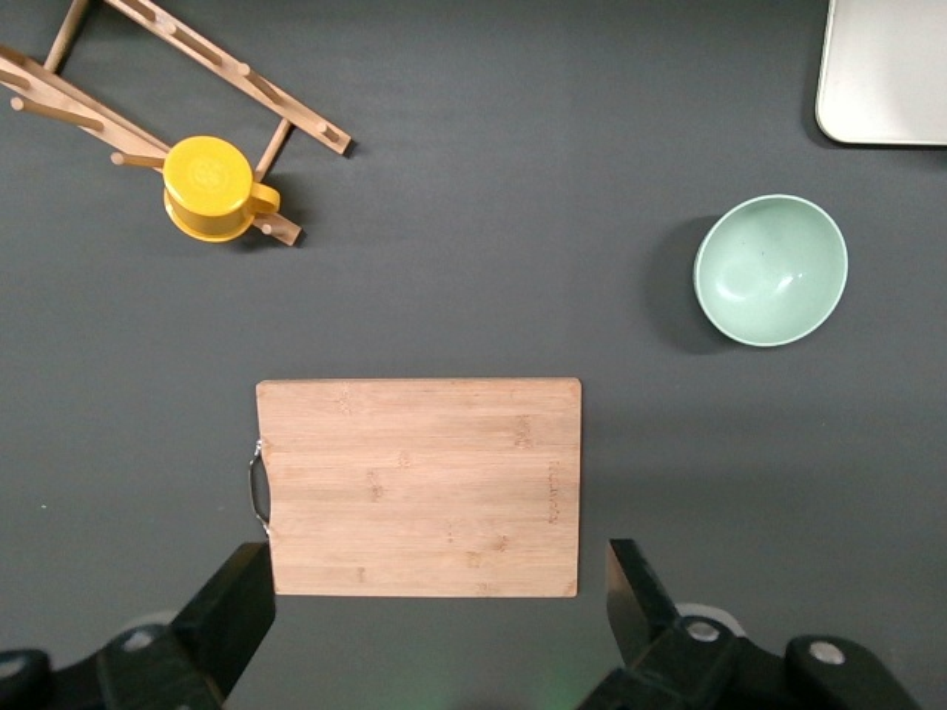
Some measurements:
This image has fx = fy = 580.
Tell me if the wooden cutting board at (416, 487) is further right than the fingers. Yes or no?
no
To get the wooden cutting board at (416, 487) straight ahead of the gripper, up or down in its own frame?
Move the gripper down.
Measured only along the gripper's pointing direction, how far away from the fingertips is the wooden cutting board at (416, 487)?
Estimated 43 centimeters.
